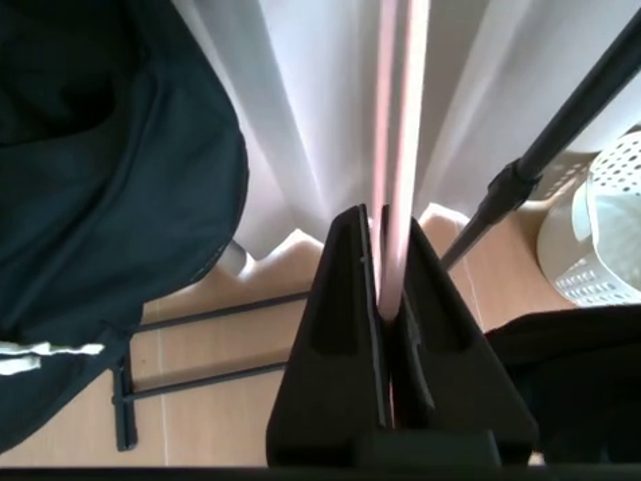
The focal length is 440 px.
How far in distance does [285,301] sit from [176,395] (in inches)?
13.86

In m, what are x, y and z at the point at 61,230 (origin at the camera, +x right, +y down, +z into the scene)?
(-0.192, -0.008, 0.334)

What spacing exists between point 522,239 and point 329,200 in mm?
606

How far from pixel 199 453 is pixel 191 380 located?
0.170m

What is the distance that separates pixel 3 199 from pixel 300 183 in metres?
0.526

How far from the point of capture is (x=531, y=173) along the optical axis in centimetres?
31.7

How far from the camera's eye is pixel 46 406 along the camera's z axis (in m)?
0.439

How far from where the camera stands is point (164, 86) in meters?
0.361

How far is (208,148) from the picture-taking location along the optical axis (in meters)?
0.395

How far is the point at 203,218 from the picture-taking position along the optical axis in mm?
424

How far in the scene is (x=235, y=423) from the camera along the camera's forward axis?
1.069 meters

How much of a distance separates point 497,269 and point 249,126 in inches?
32.31

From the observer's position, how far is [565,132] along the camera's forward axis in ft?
0.864

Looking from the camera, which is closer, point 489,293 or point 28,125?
point 28,125

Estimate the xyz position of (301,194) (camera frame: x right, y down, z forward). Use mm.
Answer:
(-34, -87, 822)

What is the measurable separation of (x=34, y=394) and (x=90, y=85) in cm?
29.5

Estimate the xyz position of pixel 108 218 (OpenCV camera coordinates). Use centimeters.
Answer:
(-17.2, -1.8, 36.4)

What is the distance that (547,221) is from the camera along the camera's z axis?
1.088m

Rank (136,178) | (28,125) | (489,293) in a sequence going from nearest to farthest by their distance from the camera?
(28,125), (136,178), (489,293)

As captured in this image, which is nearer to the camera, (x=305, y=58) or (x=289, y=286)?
(x=305, y=58)

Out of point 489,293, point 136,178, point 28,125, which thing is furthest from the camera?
point 489,293

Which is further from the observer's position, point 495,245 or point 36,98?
point 495,245

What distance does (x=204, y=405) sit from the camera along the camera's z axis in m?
1.089
